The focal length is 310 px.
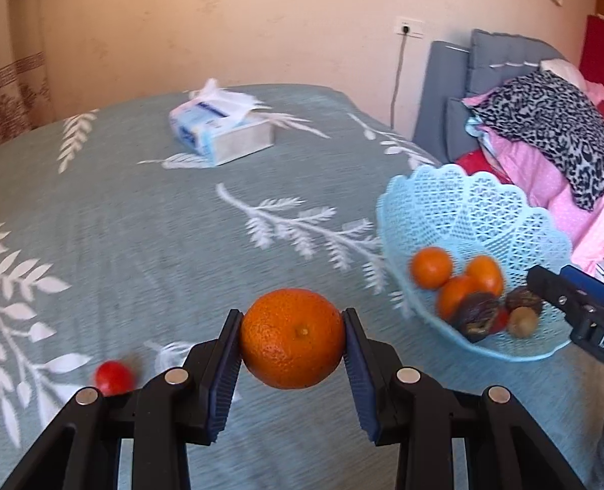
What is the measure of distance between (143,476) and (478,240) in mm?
343

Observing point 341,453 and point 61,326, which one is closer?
point 341,453

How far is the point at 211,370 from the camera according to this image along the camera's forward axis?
8.2 cm

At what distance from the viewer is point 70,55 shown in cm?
68.7

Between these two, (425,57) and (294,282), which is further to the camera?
(425,57)

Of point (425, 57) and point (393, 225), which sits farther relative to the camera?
point (425, 57)

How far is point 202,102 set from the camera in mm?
390

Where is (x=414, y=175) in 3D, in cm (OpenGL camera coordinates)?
(11.3, 6.9, -29.0)

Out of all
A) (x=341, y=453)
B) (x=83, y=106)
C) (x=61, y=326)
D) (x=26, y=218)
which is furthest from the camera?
(x=83, y=106)

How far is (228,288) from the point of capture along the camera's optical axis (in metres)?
0.24

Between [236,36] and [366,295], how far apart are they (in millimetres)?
1088

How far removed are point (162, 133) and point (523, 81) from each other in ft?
5.50

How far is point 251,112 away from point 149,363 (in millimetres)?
318

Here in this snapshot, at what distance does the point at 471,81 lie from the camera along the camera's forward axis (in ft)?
4.10

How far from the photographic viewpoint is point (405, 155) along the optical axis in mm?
425

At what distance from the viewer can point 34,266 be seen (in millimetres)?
223

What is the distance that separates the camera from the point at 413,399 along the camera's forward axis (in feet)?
0.23

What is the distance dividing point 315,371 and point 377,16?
1459 millimetres

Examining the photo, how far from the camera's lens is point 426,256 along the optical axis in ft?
0.79

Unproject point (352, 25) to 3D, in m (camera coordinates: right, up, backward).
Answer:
(0.220, 0.924, -1.057)

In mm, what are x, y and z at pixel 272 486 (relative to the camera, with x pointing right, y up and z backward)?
(-15, -139, -138)

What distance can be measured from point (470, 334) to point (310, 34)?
1231 millimetres

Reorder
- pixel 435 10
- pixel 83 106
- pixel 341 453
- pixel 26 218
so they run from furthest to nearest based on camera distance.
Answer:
pixel 435 10, pixel 83 106, pixel 26 218, pixel 341 453
